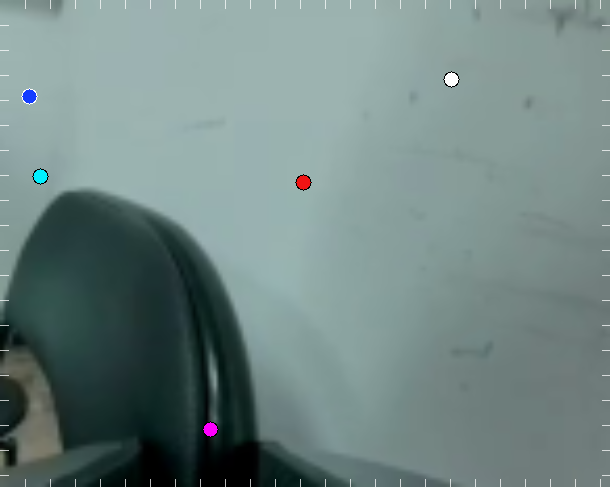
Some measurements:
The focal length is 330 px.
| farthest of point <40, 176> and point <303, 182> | Point <40, 176>. |
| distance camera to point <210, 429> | 0.094 m. |
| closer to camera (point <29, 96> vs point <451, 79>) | Point <451, 79>. |
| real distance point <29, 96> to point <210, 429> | 1.518 m. |
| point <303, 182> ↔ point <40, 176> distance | 1.370 m. |
